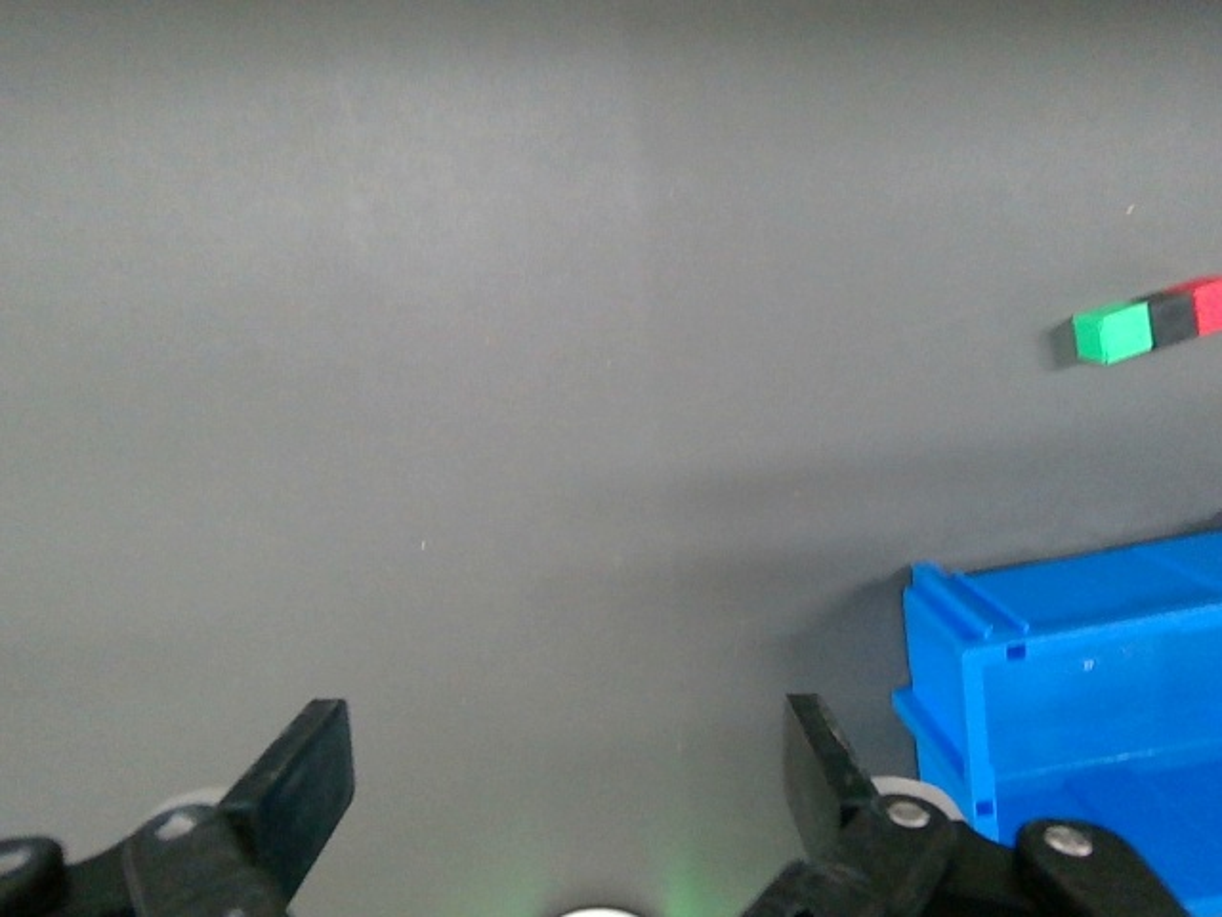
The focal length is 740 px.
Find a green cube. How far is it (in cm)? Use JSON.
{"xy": [1114, 333], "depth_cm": 55.0}
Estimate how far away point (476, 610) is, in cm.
62.3
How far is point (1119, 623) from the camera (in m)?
0.475
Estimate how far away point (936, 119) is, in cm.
54.7
